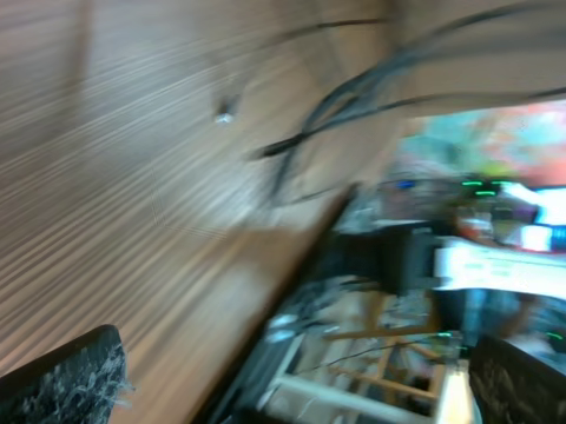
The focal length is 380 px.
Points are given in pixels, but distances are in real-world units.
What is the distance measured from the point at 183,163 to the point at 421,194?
2.43 meters

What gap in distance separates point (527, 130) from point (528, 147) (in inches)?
4.29

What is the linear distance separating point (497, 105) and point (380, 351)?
83.82 inches

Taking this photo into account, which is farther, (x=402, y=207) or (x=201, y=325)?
(x=402, y=207)

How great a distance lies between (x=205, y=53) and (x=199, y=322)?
25.1 centimetres

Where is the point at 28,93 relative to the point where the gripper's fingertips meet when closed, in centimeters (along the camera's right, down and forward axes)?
(-16.0, -10.7, 14.6)

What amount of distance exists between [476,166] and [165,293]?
93.91 inches

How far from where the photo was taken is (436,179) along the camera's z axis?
2449mm

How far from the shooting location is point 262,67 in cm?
42.7

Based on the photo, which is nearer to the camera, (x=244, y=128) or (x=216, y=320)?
(x=216, y=320)

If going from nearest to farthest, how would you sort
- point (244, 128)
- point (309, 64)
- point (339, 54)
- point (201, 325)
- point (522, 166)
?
1. point (201, 325)
2. point (244, 128)
3. point (309, 64)
4. point (339, 54)
5. point (522, 166)

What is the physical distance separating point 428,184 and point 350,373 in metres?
1.34

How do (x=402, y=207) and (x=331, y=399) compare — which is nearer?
(x=331, y=399)

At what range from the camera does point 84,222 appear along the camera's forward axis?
0.27 meters

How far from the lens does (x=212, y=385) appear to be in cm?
38.0

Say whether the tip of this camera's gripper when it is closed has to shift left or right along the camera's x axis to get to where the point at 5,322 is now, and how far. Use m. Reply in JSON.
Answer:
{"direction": "left", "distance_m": 0.170}

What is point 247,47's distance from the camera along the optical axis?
404 mm

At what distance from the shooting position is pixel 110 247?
288 mm

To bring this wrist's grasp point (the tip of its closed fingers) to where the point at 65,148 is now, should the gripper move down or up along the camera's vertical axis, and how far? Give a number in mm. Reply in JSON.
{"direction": "up", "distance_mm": 76}

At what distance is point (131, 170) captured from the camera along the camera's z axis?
300 millimetres

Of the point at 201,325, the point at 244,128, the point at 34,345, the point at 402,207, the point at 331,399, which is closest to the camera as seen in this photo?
the point at 34,345

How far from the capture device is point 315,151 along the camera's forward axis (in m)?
0.53

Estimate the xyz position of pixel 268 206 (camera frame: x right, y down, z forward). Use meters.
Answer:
(-0.016, -0.006, 0.444)

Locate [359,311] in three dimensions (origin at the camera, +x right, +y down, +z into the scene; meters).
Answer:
(0.466, 0.609, 2.315)

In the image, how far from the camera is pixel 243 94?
40.3 cm

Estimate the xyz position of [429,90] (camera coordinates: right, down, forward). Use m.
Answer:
(0.331, -0.275, 0.845)

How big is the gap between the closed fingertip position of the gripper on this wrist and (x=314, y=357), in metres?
2.28
